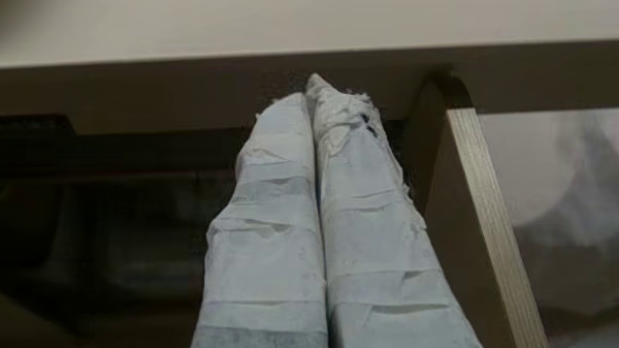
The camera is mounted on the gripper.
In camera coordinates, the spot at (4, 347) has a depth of 108.1 centimeters.
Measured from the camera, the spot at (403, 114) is 38.3 centimeters away.
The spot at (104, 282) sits 92.1 centimeters from the camera.
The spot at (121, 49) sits 30.0 centimeters from the camera.
